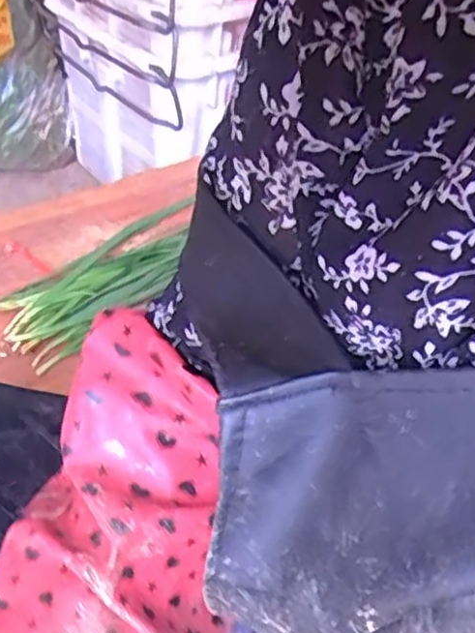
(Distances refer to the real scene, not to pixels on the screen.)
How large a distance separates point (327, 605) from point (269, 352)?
0.09 metres

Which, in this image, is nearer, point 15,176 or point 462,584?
point 462,584

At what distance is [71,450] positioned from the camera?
0.32 metres

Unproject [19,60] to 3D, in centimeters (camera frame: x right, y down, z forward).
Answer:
(-38.1, -43.9, 124.8)

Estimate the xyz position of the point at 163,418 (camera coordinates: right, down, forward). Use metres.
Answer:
(-0.035, 0.049, 0.323)

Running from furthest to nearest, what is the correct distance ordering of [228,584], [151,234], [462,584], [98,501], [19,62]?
1. [19,62]
2. [151,234]
3. [98,501]
4. [228,584]
5. [462,584]

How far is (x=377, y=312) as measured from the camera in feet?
0.76

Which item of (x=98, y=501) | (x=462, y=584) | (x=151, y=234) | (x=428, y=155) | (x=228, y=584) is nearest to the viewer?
(x=462, y=584)

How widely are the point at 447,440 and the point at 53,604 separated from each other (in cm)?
19.4

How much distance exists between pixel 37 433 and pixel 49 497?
0.240ft

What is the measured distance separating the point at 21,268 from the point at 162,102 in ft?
1.54

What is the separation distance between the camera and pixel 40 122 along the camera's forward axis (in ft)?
4.37

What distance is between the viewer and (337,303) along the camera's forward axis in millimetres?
240

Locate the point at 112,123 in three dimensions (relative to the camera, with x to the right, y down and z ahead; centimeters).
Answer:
(-22.1, -33.0, 125.2)

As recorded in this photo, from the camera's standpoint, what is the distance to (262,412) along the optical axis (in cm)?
23.3

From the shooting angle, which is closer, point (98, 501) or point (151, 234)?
point (98, 501)

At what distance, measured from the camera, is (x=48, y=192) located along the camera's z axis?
1.41m

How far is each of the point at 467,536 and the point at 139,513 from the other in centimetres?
15.2

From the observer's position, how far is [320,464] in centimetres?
23.7

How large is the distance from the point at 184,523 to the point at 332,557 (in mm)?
100

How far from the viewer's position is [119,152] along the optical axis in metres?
1.28

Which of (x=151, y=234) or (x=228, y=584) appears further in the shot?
(x=151, y=234)

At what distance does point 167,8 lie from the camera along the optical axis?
1013mm
